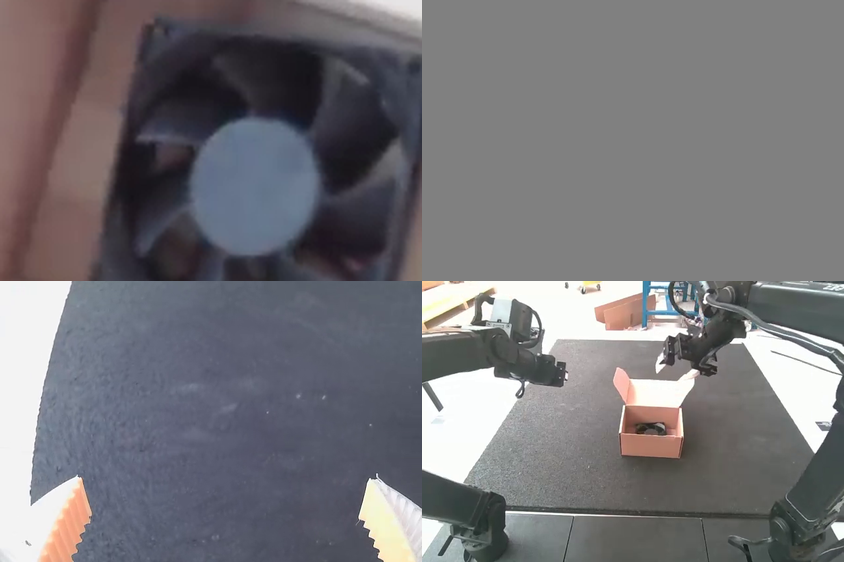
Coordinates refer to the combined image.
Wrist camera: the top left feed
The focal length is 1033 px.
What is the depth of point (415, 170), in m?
0.309
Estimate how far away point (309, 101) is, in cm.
31.4
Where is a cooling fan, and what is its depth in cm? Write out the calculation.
Location: (264, 196)
Opposite edges: (120, 156), (408, 212)
Apparent span = √((408 - 120)² + (212 - 156)²) = 293 px
Actual span ≈ 9.3 cm
Distance from the camera = focal length × actual span / apparent span = 1033 × 9.3 / 293 = 32.8 cm
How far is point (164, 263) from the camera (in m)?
0.331
